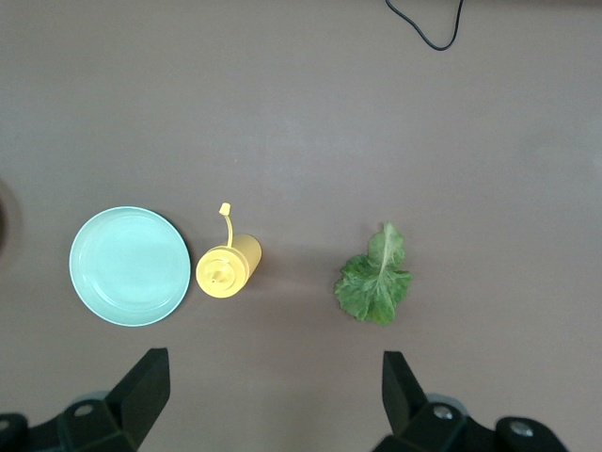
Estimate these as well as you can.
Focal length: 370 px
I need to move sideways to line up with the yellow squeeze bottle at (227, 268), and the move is 8 cm left.
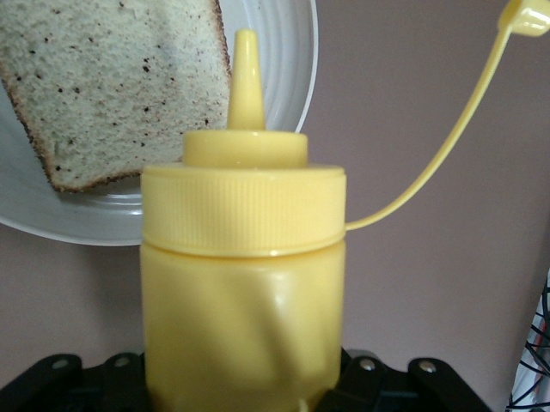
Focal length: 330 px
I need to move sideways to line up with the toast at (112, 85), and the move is 7 cm left.
